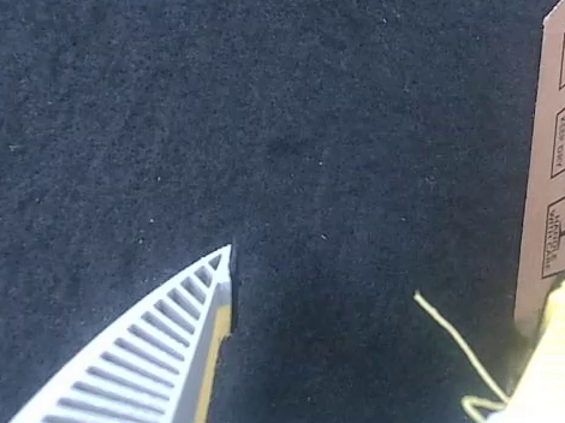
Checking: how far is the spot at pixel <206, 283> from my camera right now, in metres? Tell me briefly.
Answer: Depth: 0.120 m.
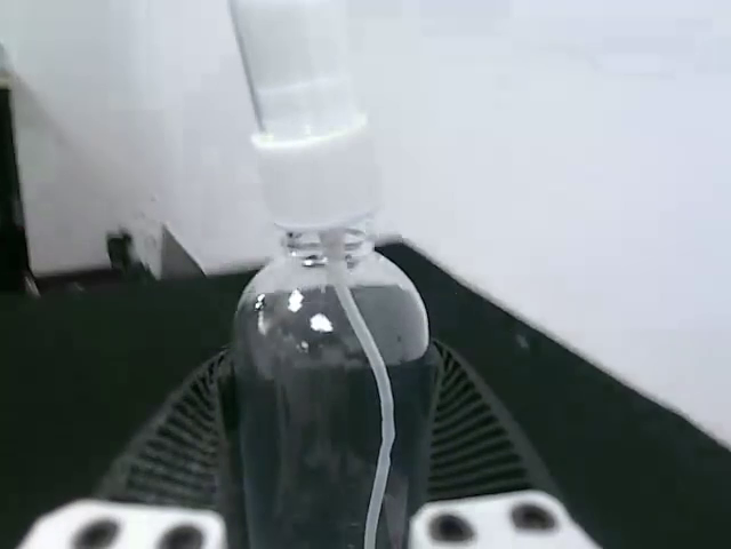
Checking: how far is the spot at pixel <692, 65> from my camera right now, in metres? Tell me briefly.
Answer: Depth: 0.294 m.
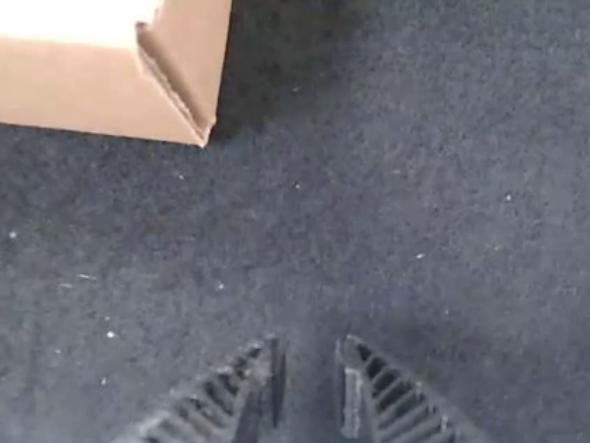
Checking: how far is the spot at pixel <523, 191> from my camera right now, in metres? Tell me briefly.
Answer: Depth: 0.158 m.
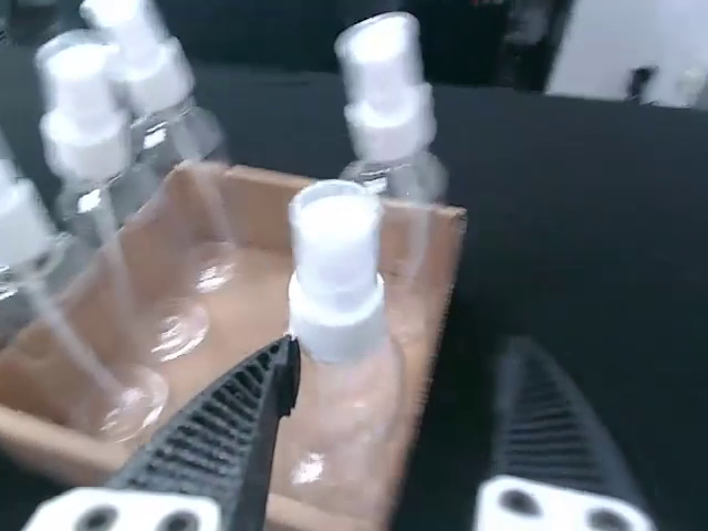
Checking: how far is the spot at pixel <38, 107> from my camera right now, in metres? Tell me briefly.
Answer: Depth: 0.396 m.
